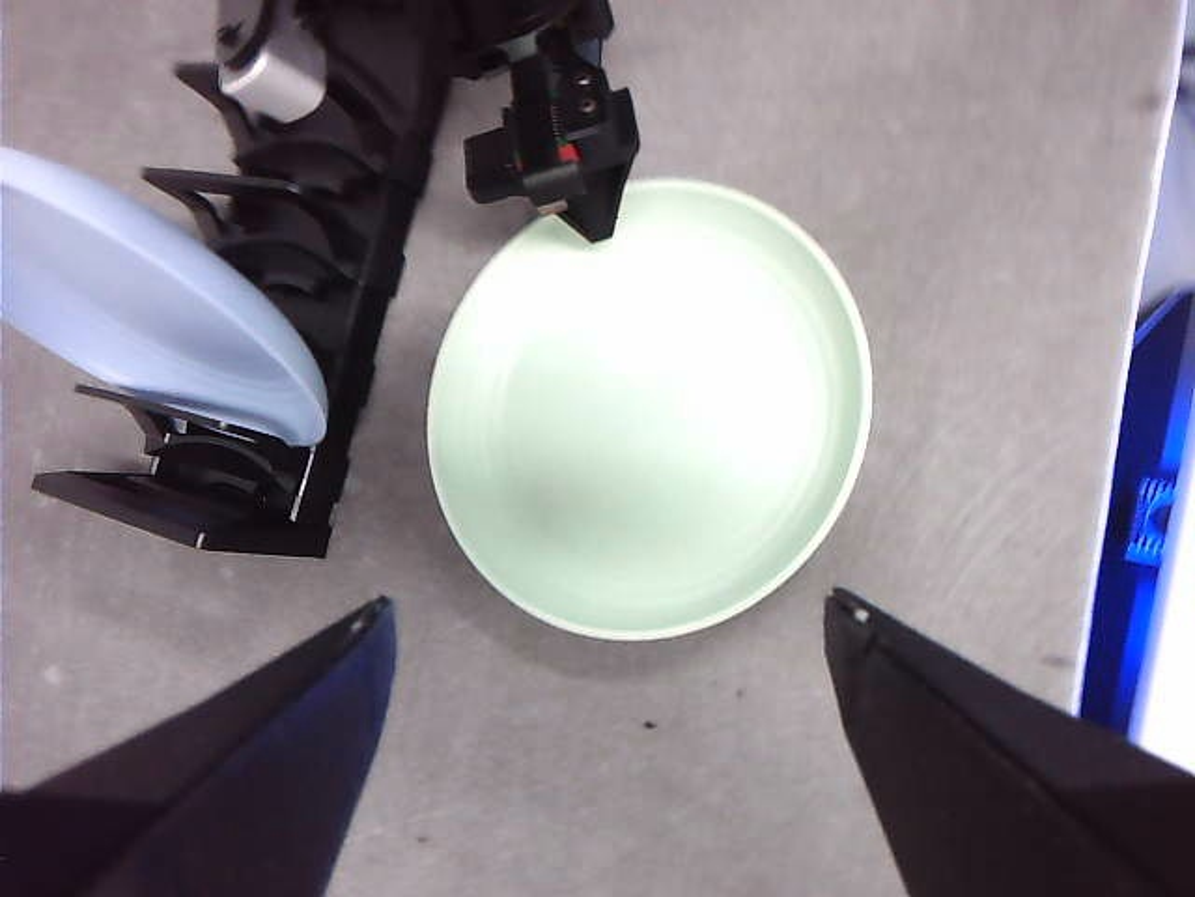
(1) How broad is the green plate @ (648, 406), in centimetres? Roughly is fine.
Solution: 20 centimetres
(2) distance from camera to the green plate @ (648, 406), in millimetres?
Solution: 384 millimetres
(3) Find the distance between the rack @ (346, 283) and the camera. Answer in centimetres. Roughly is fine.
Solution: 44 centimetres
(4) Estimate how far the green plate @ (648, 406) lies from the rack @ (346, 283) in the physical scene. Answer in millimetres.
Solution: 175 millimetres
